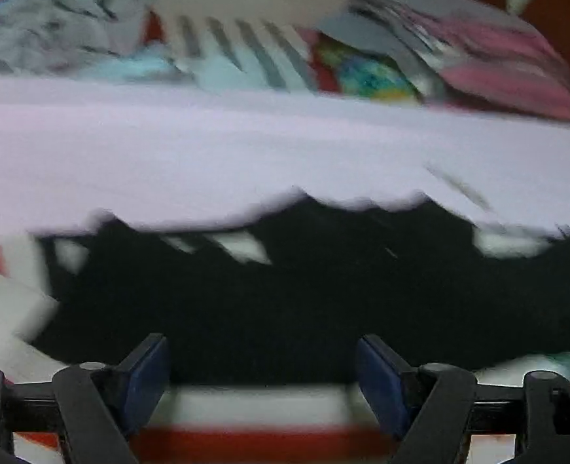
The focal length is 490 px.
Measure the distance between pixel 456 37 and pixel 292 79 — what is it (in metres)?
0.465

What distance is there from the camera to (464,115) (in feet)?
1.657

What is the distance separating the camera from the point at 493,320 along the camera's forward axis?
0.848 ft

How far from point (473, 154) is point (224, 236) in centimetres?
27.3

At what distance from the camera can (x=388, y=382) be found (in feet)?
0.390

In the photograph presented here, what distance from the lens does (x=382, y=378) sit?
124mm

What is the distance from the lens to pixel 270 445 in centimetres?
17.8

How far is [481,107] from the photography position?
93.3 centimetres

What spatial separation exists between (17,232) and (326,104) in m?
0.303

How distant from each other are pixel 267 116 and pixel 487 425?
0.345 m

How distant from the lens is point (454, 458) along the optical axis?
0.226 feet

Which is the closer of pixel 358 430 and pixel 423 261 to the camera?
pixel 358 430

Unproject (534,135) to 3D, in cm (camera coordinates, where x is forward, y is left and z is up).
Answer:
(50.9, -29.0, 11.1)

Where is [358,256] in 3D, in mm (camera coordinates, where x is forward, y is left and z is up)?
(285, -43, -14)

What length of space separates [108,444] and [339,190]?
281mm

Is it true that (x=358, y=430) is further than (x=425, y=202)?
No

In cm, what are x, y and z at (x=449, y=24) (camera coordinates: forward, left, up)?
(97.9, -36.9, 45.9)

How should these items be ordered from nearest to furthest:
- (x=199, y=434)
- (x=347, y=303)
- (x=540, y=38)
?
(x=199, y=434) < (x=347, y=303) < (x=540, y=38)

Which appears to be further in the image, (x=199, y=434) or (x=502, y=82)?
(x=502, y=82)

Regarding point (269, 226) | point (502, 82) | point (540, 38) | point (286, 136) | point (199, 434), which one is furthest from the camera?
point (540, 38)

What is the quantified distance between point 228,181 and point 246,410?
171 mm

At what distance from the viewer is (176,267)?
0.817ft

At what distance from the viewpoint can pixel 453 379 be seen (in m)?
0.098
